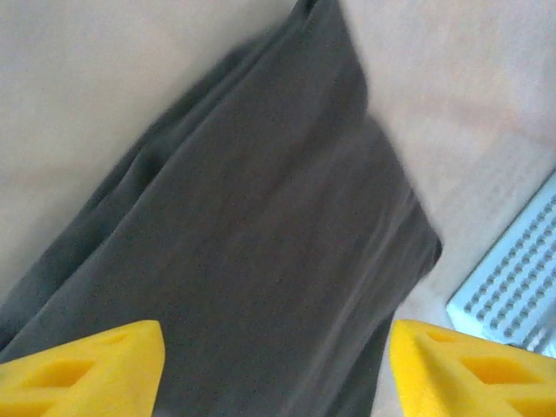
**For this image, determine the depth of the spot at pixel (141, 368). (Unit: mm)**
79 millimetres

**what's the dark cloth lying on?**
a pale, light-coloured surface

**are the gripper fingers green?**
No, the gripper fingers are yellow.

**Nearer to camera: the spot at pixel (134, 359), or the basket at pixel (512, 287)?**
the spot at pixel (134, 359)

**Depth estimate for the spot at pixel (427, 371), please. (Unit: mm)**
72 millimetres

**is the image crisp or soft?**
soft and a bit blurry

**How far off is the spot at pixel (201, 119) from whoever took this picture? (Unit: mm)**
148 millimetres

